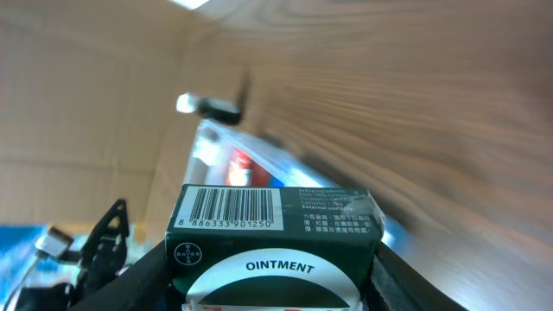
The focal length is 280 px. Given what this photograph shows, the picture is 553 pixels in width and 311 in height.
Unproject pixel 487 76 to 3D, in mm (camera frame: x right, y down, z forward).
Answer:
(164, -60, 213)

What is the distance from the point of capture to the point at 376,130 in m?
0.287

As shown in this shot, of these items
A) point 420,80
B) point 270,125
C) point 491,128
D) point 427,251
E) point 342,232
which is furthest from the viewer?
point 270,125

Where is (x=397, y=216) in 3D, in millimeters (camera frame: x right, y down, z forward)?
(113, 56, 253)

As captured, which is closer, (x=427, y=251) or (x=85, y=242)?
(x=427, y=251)

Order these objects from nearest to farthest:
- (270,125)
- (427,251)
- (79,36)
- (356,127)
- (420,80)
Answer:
1. (427,251)
2. (420,80)
3. (356,127)
4. (270,125)
5. (79,36)

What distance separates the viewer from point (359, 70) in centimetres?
31.8

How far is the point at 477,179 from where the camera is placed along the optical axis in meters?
0.208

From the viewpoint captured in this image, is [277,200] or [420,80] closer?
[277,200]

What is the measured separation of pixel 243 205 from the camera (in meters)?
0.079

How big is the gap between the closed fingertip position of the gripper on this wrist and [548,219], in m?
0.190

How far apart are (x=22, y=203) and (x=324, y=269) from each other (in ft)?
3.897

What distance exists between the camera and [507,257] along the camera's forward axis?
0.187m

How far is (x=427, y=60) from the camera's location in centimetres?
25.4

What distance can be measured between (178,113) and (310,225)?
2.951 ft

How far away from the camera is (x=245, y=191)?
84 millimetres

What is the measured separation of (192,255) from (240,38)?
595 millimetres

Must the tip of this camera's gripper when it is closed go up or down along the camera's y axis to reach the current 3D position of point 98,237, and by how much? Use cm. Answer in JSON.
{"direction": "down", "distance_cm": 9.9}

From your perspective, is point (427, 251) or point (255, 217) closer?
point (255, 217)

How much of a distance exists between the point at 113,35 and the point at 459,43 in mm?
965

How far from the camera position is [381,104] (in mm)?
287

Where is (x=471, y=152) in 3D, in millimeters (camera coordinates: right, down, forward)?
(152, -1, 214)

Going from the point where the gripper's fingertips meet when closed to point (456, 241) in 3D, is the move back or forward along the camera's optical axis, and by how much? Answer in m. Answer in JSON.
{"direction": "forward", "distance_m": 0.118}

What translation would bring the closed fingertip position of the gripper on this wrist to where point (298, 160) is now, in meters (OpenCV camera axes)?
(0.033, -0.027, 0.284)

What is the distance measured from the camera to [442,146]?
0.761 feet

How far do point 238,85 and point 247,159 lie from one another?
0.695ft

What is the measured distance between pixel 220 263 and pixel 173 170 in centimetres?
82.5
